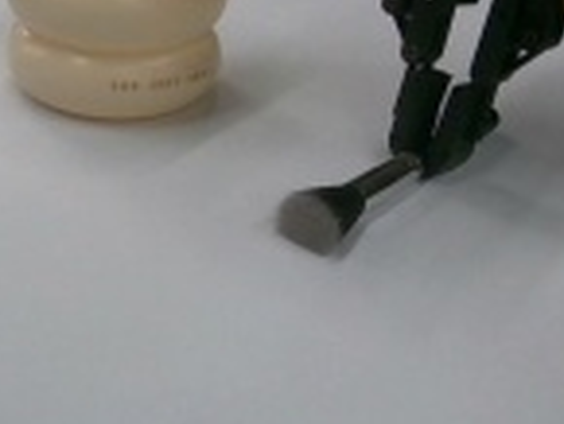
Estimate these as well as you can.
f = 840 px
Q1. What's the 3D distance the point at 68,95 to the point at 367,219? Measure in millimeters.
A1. 140 millimeters

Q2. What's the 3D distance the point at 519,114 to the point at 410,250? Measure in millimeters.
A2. 149 millimeters

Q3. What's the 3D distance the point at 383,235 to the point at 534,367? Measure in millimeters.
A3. 74 millimeters

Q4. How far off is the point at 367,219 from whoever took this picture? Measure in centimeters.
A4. 33.1 centimeters

